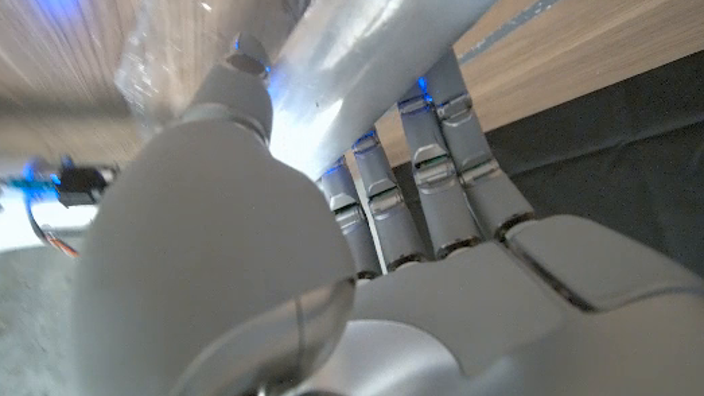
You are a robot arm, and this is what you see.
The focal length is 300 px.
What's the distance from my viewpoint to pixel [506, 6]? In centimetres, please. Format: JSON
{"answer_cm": 22.8}

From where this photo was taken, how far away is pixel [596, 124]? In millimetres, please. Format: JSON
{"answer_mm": 413}

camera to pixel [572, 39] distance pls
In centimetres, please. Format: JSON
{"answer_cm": 27.9}

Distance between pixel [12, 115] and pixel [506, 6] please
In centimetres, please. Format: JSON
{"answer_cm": 48.3}

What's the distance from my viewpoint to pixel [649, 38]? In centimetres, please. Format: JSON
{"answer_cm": 28.6}

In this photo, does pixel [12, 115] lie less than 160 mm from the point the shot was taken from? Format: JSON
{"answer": false}

